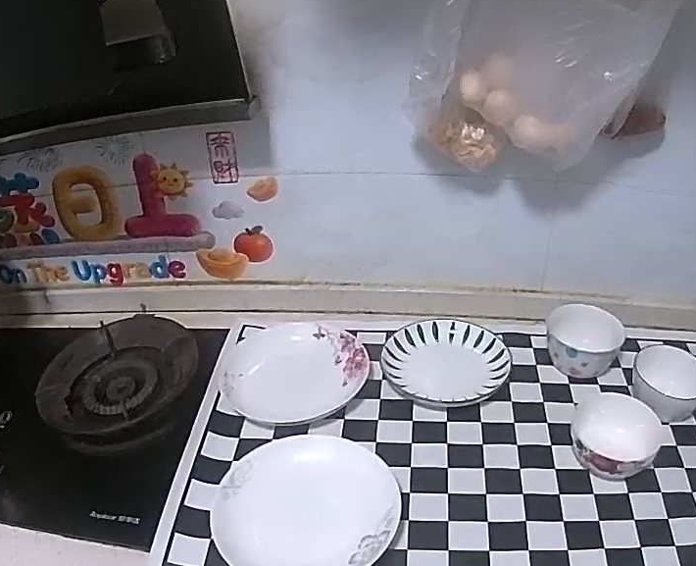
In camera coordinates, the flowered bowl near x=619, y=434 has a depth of 62 cm.
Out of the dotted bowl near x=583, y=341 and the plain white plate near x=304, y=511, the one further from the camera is the dotted bowl.
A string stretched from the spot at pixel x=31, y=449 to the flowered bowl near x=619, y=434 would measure 76 cm.
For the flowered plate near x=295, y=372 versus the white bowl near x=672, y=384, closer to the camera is the white bowl.
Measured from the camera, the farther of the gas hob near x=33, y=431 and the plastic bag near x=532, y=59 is the gas hob.
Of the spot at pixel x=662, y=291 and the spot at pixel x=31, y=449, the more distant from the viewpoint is the spot at pixel x=662, y=291.
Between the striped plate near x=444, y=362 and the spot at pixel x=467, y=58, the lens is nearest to the spot at pixel x=467, y=58.
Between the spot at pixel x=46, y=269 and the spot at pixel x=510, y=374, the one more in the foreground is the spot at pixel x=510, y=374.
